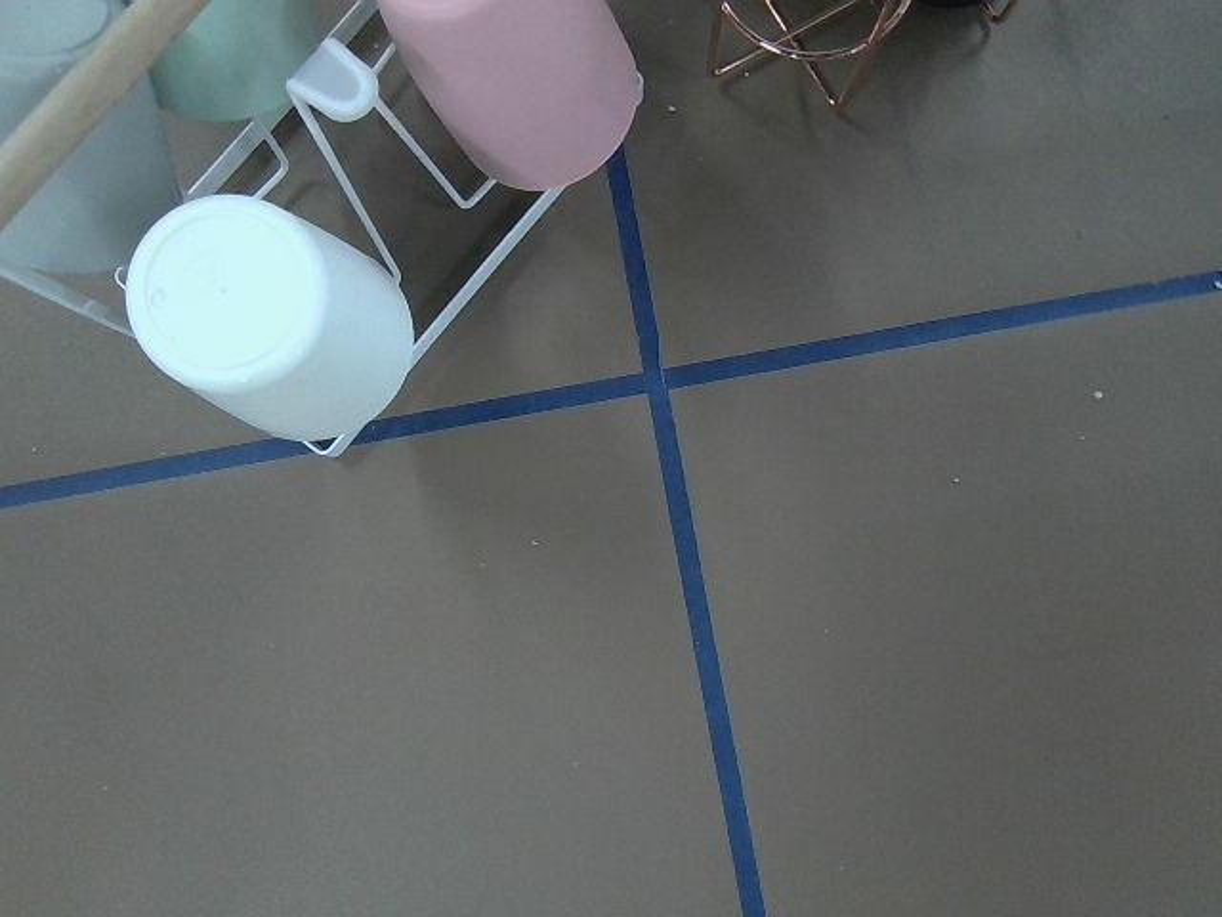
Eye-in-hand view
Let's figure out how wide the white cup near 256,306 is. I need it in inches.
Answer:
Maybe 2.4 inches.
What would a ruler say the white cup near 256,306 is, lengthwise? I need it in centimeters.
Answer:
Around 9.7 centimeters, longest side.
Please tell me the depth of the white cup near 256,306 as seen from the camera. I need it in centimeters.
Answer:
It's roughly 25.5 centimeters from the lens.
